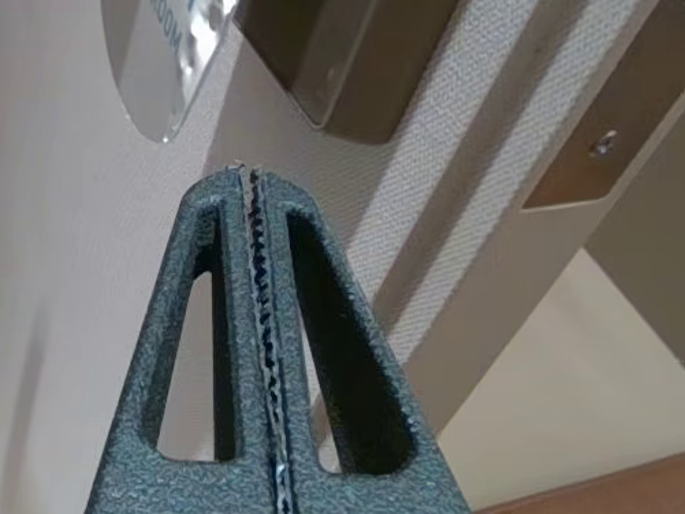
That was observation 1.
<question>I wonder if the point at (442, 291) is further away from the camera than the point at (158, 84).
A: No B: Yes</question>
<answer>B</answer>
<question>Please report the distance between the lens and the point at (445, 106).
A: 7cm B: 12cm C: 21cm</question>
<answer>C</answer>
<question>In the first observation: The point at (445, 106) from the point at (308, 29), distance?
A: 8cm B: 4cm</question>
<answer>B</answer>
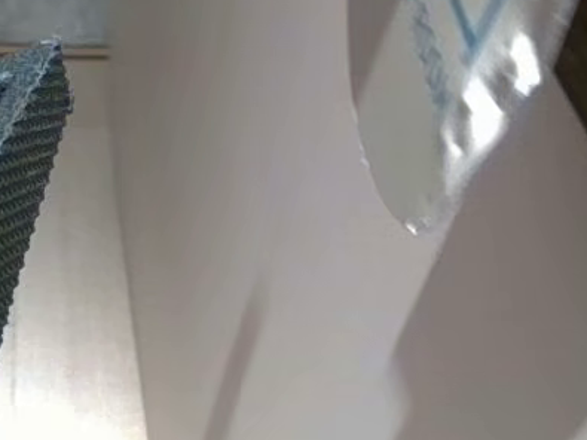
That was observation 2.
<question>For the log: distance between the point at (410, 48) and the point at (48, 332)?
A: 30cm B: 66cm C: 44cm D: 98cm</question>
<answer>D</answer>
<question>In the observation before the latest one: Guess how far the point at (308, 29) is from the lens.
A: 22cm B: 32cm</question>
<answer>A</answer>
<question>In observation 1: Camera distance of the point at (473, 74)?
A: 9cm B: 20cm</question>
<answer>B</answer>
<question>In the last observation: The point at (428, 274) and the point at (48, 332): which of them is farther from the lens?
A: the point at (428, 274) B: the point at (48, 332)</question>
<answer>B</answer>
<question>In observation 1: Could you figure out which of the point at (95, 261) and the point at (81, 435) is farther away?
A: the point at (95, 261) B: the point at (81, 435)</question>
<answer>B</answer>
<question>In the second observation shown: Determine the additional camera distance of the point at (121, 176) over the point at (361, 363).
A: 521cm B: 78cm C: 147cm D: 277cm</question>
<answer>B</answer>
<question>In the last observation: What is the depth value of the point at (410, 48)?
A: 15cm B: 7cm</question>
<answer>A</answer>
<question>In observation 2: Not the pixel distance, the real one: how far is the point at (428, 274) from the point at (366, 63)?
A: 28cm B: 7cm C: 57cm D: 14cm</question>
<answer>D</answer>
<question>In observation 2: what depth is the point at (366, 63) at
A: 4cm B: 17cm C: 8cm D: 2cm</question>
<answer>B</answer>
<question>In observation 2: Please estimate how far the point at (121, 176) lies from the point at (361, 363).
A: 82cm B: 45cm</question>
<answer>A</answer>
